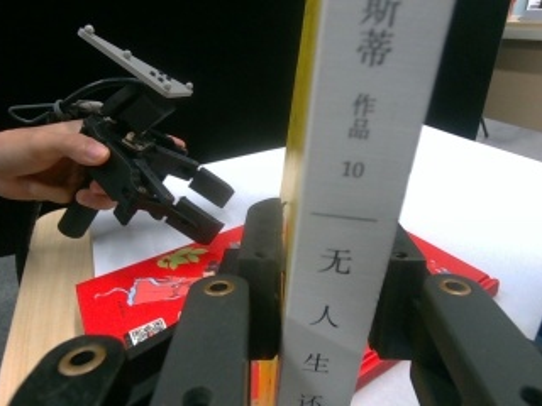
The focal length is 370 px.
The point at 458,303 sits 6.4 cm from the camera.
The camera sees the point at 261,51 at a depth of 119.9 cm.
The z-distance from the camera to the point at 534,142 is 218.6 cm.
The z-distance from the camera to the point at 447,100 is 127.8 cm.
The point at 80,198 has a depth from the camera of 29.8 cm.
